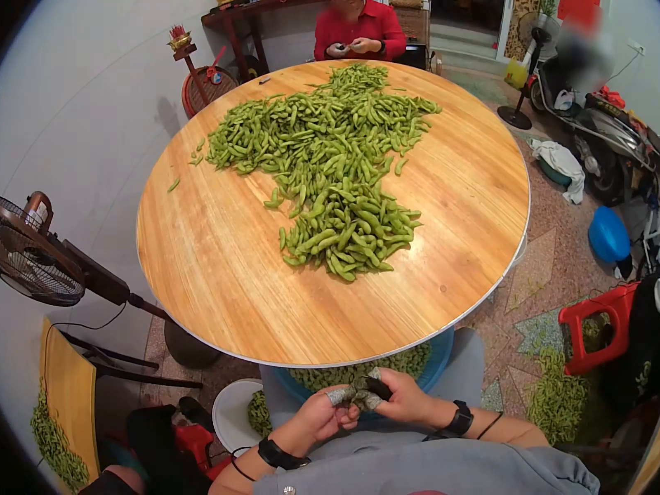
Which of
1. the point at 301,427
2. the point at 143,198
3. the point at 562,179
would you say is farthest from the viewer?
the point at 562,179

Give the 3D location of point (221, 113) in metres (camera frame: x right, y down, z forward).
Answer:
(-0.410, -0.485, 0.775)

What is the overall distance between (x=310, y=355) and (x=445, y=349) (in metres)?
0.30

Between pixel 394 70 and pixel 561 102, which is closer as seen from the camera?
pixel 394 70

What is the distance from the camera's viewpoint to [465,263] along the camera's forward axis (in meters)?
0.40

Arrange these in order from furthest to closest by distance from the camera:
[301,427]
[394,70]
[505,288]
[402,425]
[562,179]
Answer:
[562,179] → [505,288] → [394,70] → [402,425] → [301,427]

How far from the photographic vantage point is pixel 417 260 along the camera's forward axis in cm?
41.9

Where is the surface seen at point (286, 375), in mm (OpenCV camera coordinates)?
(-98, 276, 491)

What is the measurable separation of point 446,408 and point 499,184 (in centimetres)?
47.6

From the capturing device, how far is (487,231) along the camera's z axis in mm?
423

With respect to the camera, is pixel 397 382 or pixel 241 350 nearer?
pixel 397 382

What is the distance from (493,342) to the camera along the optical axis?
3.135 ft

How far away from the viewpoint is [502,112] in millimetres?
1928

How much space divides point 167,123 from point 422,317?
1.72m

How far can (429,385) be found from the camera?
1.474ft

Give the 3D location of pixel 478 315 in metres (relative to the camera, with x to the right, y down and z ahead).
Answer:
(0.716, 0.341, 1.055)

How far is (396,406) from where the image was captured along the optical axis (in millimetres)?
298

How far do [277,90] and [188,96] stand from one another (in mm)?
1060

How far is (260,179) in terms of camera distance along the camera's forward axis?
1.845 feet

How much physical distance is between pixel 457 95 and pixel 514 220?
532 mm

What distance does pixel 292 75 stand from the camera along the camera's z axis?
2.851ft

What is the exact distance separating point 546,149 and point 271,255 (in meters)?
2.02
